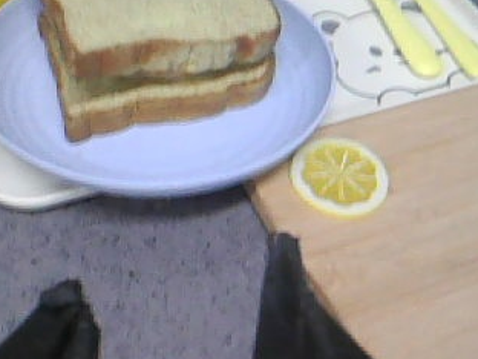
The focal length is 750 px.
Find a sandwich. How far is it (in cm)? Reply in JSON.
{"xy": [153, 39], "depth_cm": 42.2}
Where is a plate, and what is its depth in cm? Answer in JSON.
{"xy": [164, 160], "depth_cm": 44.0}
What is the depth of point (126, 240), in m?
0.42
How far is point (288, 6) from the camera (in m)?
0.51
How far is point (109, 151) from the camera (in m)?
0.44
